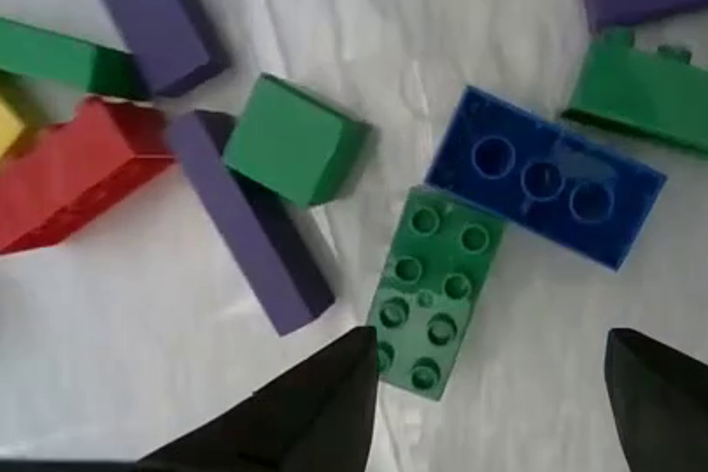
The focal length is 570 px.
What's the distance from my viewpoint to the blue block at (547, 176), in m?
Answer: Looks like 0.169 meters.
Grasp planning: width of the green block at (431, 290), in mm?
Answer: It measures about 31 millimeters.
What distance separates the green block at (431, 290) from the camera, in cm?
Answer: Close to 17.9 centimeters.
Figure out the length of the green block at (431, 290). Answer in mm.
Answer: Probably 63 millimeters.
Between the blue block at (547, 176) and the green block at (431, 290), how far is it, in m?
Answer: They're about 0.049 meters apart.
